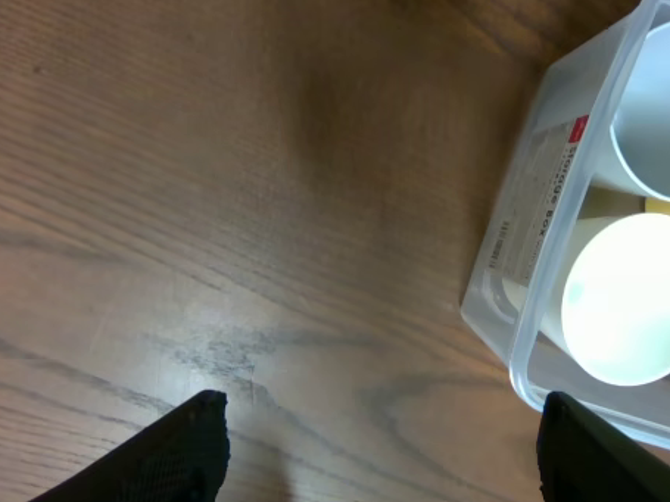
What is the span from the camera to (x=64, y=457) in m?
0.271

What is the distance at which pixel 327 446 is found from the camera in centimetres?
28.5

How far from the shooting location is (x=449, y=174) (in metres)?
0.273

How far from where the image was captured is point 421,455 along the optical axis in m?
0.292

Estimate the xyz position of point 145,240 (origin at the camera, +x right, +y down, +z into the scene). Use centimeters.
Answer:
(-10.0, -0.6, 26.2)

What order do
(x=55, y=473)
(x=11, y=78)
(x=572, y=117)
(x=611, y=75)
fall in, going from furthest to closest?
(x=55, y=473) > (x=11, y=78) > (x=572, y=117) > (x=611, y=75)

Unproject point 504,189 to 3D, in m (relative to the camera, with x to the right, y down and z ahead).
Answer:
(0.100, -0.036, 0.273)

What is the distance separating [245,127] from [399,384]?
0.172 metres

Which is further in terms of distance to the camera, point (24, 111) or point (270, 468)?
point (270, 468)

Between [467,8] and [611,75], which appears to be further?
[467,8]

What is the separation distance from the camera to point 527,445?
0.299 meters

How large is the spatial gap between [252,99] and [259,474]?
0.212 meters

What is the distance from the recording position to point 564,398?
3.34 inches

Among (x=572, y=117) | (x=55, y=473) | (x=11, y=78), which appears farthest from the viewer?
(x=55, y=473)

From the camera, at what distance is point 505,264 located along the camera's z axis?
244mm

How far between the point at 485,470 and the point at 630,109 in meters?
0.239

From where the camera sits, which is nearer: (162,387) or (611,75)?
(611,75)

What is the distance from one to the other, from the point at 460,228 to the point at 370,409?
0.120 metres

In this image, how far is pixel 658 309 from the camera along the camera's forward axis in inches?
8.01

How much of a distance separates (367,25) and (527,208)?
131 millimetres

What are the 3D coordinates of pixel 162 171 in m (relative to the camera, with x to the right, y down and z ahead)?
(-0.089, -0.042, 0.259)

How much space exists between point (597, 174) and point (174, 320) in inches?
8.87

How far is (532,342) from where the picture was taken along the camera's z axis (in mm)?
185
